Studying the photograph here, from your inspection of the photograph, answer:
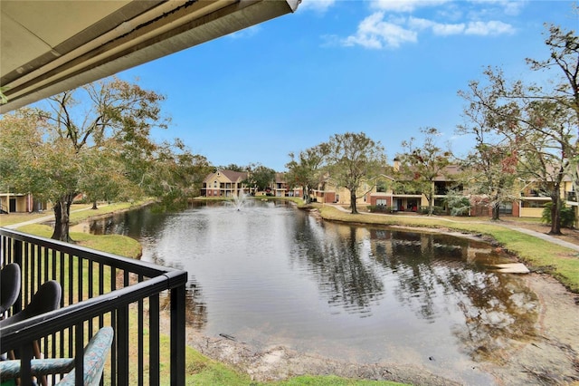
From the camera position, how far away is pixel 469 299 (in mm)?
7078

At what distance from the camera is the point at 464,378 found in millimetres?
4000

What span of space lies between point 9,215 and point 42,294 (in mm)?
25118

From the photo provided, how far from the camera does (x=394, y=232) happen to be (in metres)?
17.2

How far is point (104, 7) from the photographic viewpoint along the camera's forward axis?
4.06 feet

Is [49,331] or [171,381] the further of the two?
[171,381]

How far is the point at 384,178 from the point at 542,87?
15.2 m

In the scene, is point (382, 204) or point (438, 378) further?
point (382, 204)

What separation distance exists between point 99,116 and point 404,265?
1181 centimetres

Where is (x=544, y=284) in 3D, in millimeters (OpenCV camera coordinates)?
(7065, 2547, 7973)

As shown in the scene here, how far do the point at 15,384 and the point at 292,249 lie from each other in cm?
1142

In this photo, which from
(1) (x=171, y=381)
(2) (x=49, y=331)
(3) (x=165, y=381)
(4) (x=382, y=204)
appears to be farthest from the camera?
(4) (x=382, y=204)

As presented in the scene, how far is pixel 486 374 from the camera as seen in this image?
4.10 meters

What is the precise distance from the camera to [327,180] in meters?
28.1

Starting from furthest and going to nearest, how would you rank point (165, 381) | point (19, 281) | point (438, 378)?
1. point (438, 378)
2. point (165, 381)
3. point (19, 281)

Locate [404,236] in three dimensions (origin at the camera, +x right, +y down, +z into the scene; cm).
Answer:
(642, 239, 1599)

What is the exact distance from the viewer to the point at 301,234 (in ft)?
53.3

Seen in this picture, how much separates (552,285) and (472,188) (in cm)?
1001

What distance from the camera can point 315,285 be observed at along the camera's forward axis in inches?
314

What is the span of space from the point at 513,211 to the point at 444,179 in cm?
545

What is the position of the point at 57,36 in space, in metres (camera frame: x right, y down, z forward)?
(-1.14, -0.77, 1.41)

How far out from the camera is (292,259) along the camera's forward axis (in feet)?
35.2

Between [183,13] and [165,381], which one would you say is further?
[165,381]
